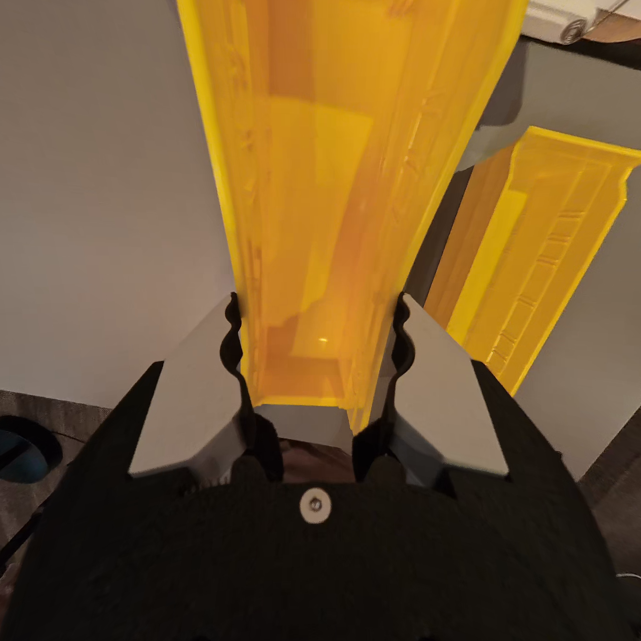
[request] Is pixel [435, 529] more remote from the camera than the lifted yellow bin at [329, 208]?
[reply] no
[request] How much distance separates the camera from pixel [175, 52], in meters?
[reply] The camera is 0.279 m from pixel [175, 52].
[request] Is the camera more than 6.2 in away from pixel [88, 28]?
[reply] yes
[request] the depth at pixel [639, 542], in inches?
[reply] Around 60.1 in.
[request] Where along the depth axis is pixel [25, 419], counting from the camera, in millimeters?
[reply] Close to 1311 mm.
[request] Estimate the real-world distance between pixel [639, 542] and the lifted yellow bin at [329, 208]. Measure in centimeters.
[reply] 260.5 cm or so.
